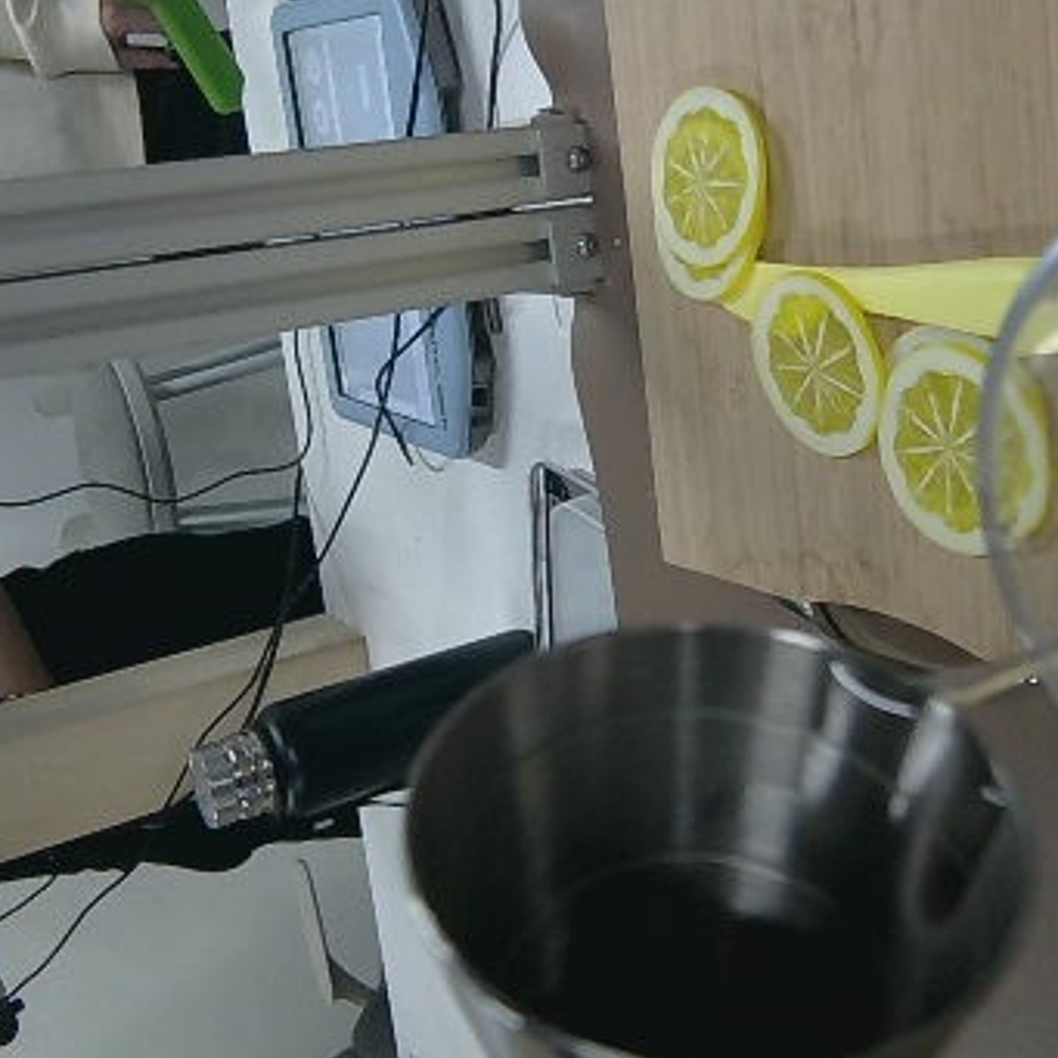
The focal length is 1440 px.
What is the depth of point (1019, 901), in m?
0.145
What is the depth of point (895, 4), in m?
0.390
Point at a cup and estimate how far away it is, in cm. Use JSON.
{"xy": [718, 864], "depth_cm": 18.7}
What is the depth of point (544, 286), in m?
0.561
